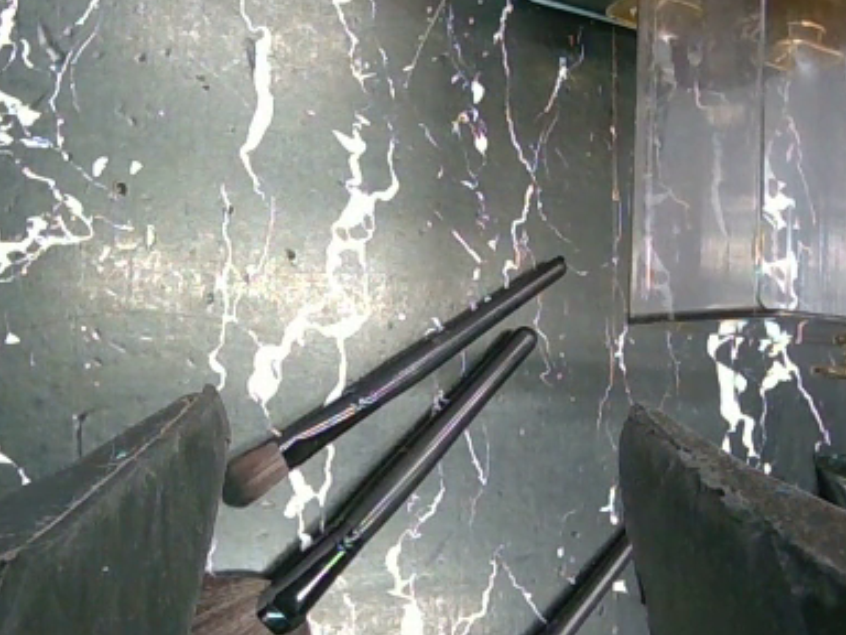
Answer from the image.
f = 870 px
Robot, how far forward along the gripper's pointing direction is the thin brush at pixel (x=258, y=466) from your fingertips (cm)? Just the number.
6.9
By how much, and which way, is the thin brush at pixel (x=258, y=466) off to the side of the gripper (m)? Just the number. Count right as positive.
-0.057
